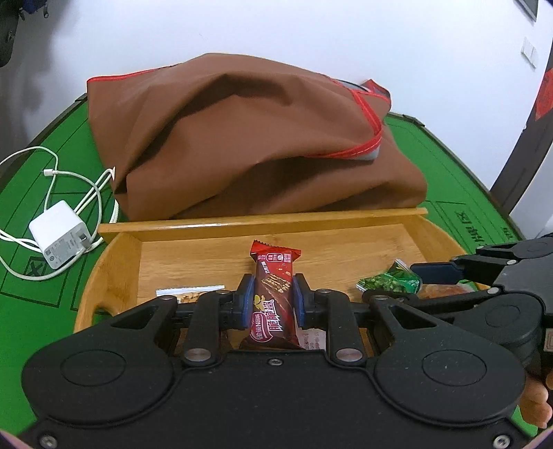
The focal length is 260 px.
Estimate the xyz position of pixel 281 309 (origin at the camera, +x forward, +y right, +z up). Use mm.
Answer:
(142, 4, -53)

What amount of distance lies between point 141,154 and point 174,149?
1.39 inches

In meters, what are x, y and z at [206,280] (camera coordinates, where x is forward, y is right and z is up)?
(0.207, -0.058, -0.052)

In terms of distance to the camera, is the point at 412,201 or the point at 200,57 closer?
the point at 412,201

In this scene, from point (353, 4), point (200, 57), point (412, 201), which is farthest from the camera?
point (353, 4)

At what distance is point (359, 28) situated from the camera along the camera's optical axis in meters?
0.519

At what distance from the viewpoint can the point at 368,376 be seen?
0.167ft

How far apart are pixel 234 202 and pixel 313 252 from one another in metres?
0.089

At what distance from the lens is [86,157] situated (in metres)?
0.318

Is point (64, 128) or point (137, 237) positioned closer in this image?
point (137, 237)

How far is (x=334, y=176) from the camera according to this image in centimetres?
24.7

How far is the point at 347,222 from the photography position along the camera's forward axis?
270 millimetres

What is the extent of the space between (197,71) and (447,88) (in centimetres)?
84.3

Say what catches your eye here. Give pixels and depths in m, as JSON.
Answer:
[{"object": "wafer bar", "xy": [272, 304], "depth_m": 0.144}, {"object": "tray", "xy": [114, 255], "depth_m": 0.182}]

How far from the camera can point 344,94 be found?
11.81 inches

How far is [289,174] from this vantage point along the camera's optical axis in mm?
241

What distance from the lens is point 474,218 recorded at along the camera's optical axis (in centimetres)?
37.3

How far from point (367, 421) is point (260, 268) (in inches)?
5.07
